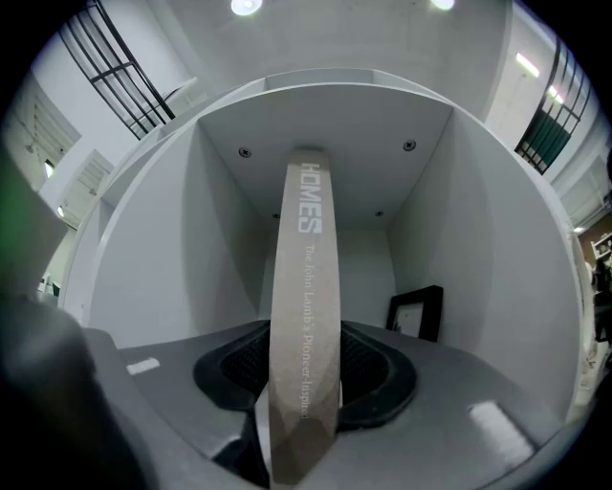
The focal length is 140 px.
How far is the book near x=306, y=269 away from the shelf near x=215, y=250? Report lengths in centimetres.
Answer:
Roughly 11.5 cm
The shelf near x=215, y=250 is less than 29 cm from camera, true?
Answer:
Yes
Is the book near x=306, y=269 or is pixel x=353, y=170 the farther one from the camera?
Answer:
Pixel x=353, y=170
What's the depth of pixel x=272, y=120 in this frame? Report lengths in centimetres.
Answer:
Roughly 12.1 cm
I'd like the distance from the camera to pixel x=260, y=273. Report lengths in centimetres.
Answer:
Roughly 26.4 cm
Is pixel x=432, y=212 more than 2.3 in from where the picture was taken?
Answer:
Yes
